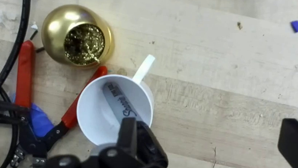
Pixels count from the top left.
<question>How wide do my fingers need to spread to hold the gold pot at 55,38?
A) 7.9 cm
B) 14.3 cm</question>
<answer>A</answer>
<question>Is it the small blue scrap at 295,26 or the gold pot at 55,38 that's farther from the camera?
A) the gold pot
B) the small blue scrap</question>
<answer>B</answer>
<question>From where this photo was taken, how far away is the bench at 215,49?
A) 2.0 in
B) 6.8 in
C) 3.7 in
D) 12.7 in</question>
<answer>D</answer>
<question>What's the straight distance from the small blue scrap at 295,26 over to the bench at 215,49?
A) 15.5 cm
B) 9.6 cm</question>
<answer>B</answer>
